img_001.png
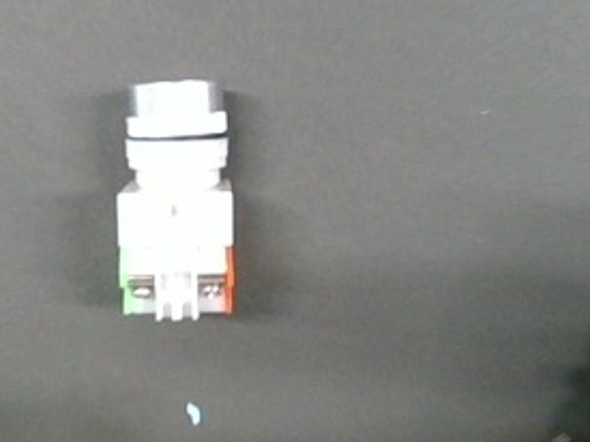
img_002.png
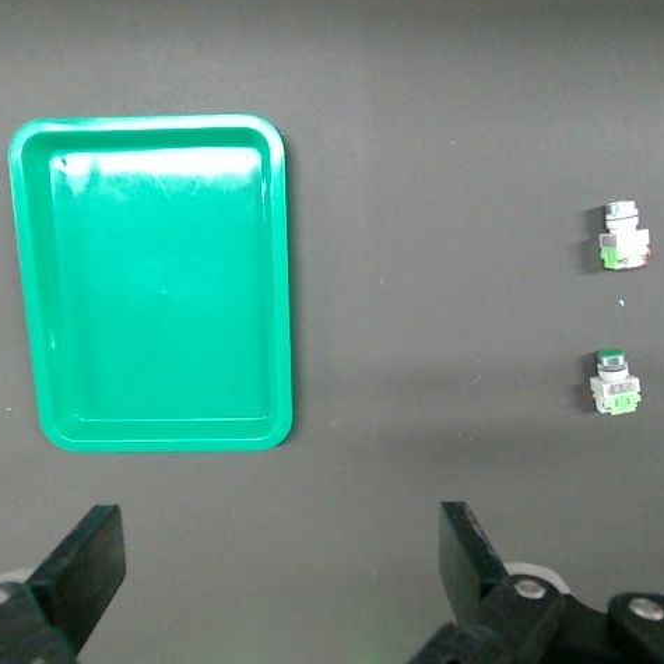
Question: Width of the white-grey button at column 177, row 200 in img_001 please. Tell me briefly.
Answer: 30 millimeters or so.

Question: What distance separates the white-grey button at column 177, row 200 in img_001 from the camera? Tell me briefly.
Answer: 217 millimeters or so.

